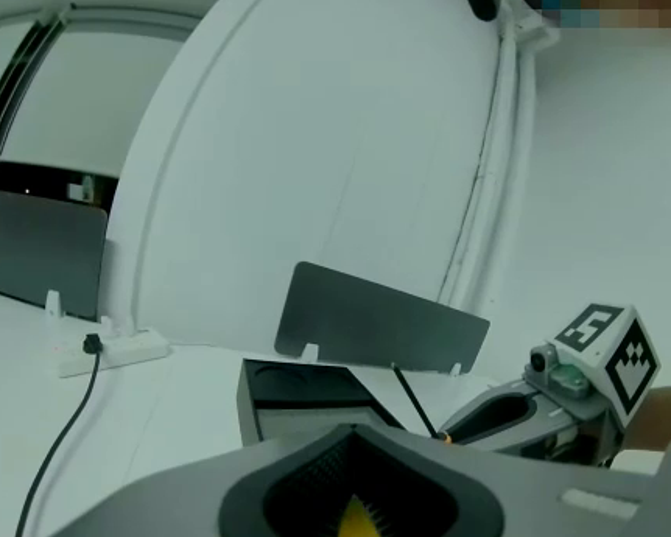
**From this vantage point, how far off is the spot at (x=480, y=274)? Measure in centimetres. Tell me briefly.**
The spot at (x=480, y=274) appears at a camera distance of 91.4 centimetres.

**From this vantage point, how far off is the spot at (x=372, y=436)? Measure in centimetres. Tell me briefly.**
The spot at (x=372, y=436) appears at a camera distance of 8.0 centimetres.

**From this vantage point, how far off is the spot at (x=327, y=363)? Measure in centimetres. Tell me briefly.**
The spot at (x=327, y=363) appears at a camera distance of 59.8 centimetres.

**From this vantage point, how far off is the spot at (x=285, y=425)? Measure in centimetres. Tell me briefly.**
The spot at (x=285, y=425) appears at a camera distance of 24.1 centimetres.

**From this vantage point, how far off is the spot at (x=204, y=414)? Measure in centimetres. Tell me briefly.**
The spot at (x=204, y=414) appears at a camera distance of 28.5 centimetres.

**From this vantage point, how far off is the spot at (x=559, y=271)? Measure in centimetres. Tell me briefly.**
The spot at (x=559, y=271) appears at a camera distance of 75.4 centimetres.

